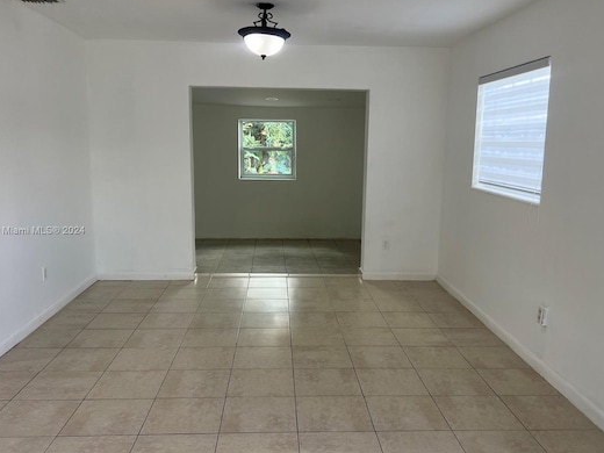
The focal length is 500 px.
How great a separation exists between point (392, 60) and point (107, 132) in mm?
2744

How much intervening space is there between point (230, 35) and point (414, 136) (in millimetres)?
1939

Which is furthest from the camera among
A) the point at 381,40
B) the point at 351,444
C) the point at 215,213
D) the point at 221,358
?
the point at 215,213

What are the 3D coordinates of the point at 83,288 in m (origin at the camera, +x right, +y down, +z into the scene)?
(-1.96, 0.56, 4.52)

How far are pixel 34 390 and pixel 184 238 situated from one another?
7.62ft

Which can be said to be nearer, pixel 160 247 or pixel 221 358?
pixel 221 358

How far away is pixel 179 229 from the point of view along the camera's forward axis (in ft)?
16.0

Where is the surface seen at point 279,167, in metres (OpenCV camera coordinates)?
(-0.36, -0.94, 8.10)

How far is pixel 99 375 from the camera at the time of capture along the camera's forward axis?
293cm

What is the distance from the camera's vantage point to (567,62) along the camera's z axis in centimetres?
274

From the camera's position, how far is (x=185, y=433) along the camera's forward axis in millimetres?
2339

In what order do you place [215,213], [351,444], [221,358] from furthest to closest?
[215,213] → [221,358] → [351,444]

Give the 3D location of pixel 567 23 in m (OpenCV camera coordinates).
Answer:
(1.46, -1.11, 2.76)

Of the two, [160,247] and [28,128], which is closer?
[28,128]

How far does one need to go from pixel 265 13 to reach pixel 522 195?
2068 millimetres

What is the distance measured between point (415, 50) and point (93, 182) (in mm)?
3271

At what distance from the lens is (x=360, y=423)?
244 centimetres

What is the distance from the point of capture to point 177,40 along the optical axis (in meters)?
4.49

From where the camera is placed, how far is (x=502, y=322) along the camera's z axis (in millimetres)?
3530

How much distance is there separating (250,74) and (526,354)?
3286 mm

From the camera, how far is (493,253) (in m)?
3.70

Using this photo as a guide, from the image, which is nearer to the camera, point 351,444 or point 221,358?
point 351,444

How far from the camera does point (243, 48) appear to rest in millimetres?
4600
